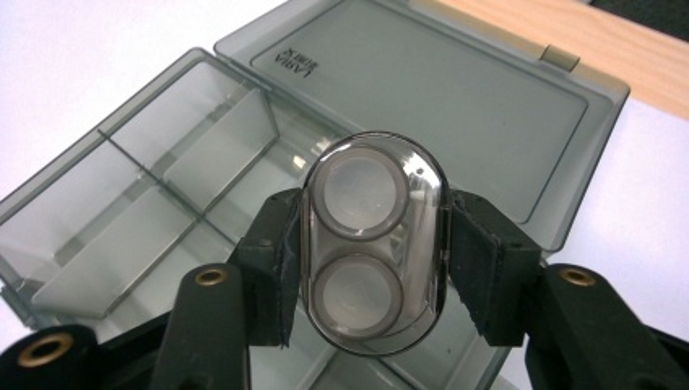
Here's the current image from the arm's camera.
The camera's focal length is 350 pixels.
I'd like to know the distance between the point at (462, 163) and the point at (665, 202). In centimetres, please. Around 10.5 cm.
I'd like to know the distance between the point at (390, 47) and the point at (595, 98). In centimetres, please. Around 12.4 cm.
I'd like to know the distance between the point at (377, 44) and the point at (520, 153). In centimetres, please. Around 11.2 cm.
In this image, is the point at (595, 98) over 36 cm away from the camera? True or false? False.
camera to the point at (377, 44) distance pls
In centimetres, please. Around 22.8 cm.
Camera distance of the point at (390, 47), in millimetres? Around 227 mm.
